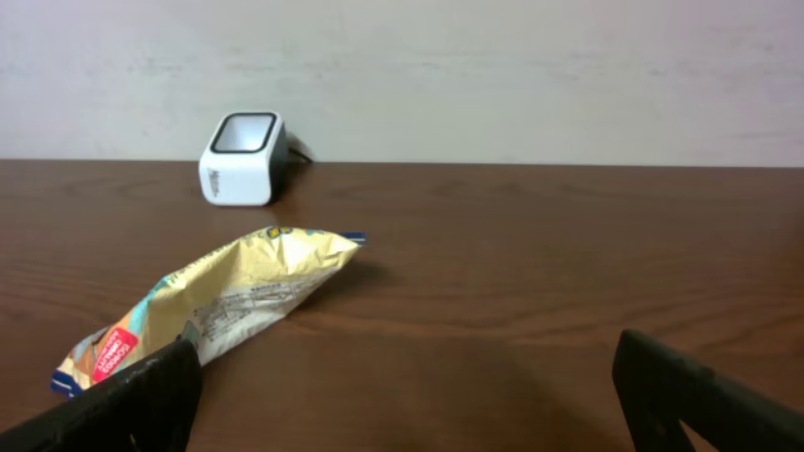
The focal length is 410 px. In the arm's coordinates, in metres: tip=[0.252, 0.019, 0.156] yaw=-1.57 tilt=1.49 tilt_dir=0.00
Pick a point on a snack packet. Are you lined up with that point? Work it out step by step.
Snack packet: pixel (216, 301)
Spot straight below the gripper: below the picture
Offset right in the picture ≈ -0.130 m
Offset up in the picture ≈ 0.152 m
Picture right, in the arm's axes = (cos(yaw), sin(yaw)) = (cos(-1.57), sin(-1.57)) = (0.001, -1.000)
Picture up, in the arm's axes = (-sin(yaw), cos(yaw)) = (1.000, 0.001)
Move = offset right × picture right + offset up × picture up = -0.130 × (0.001, -1.000) + 0.152 × (1.000, 0.001) = (0.152, 0.130) m
Target = tip + move = (0.252, 0.019) + (0.152, 0.130) = (0.404, 0.149) m
Length of the move = √(0.152² + 0.130²) = 0.200 m
Lined up (within 0.02 m)? 0.200 ≥ 0.02, so no
